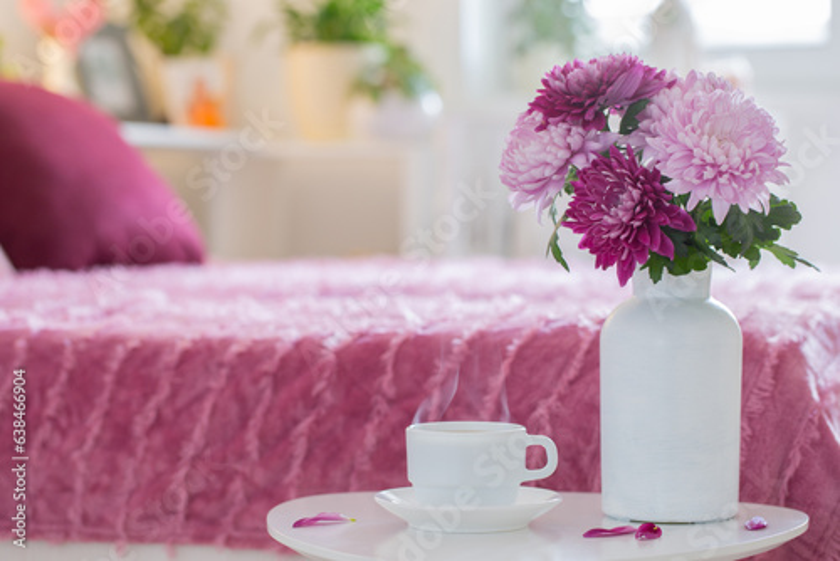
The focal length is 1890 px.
<question>What's the actual width across the white ceramic vase? Tell me briefly.</question>
<answer>About 0.11 metres across.</answer>
<question>From the camera, how far is the white ceramic vase? Tell me briefly.</question>
<answer>About 1.57 metres.</answer>
<question>Actual length of the white cup, please. Tell me briefly.</question>
<answer>Roughly 0.12 metres.</answer>
<question>Let's figure out how wide the pink chrysanthemum at <713, 145> is. Tell me briefly.</question>
<answer>Looks like 0.12 metres.</answer>
